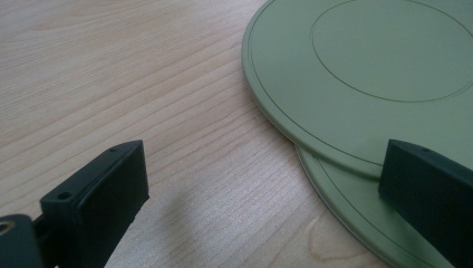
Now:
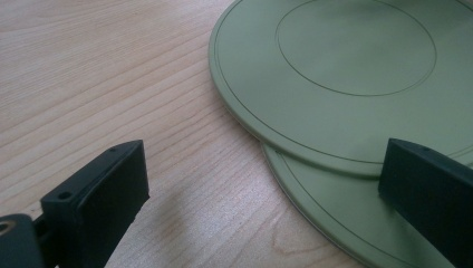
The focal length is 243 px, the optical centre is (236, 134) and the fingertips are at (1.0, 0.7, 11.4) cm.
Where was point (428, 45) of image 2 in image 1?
out of view
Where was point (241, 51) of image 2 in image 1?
[276, 53]
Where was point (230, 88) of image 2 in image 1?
[263, 88]
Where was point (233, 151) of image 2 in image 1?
[267, 154]
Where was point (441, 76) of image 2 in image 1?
out of view
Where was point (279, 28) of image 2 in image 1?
[314, 27]
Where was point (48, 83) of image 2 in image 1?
[83, 80]
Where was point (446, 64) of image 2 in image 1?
out of view
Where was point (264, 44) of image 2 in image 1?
[299, 45]
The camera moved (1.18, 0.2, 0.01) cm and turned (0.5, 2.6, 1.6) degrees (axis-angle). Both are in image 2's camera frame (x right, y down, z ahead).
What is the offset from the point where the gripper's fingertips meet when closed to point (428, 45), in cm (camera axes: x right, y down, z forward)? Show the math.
Match in image 1: out of view, so can't triangulate
Depth ≈ 13.2 cm
Right of the camera ≈ 10.6 cm
Down from the camera ≈ -4.9 cm
Offset = (right, down, depth) - fingertips = (10.6, -4.9, 13.2) - (1.0, 0.7, 11.4) = (9.6, -5.6, 1.8) cm
Between the fingers? no
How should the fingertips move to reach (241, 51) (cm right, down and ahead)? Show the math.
Match in image 1: (276, 53)
Lens distortion: small
Without the rotation = (276, 53) rotated by (-0.5, -2.6, -1.6) degrees = (262, 55)
Shift in x = 262 - 241 = 21 px
Pixels from centre = 262 - 236 = 26 px
Depth = (focal length × move right - pixels from centre × move ahead) / shift = (243 × 1.18 - 26 × 0.01) / 21 = (286.74 - 0.26) / 21 = 286.48 / 21 = 13.6 cm
Right of the camera = (x - centre x) × depth / focal length = (241 - 236) × 13.6 / 243 = 0.3 cm
Down from the camera = (y - centre y) × depth / focal length = (51 - 134) × 13.6 / 243 = -4.6 cm
Offset = (right, down, depth) - fingertips = (0.3, -4.6, 13.6) - (1.0, 0.7, 11.4) = (-0.7, -5.3, 2.2) cm
Between the fingers? no
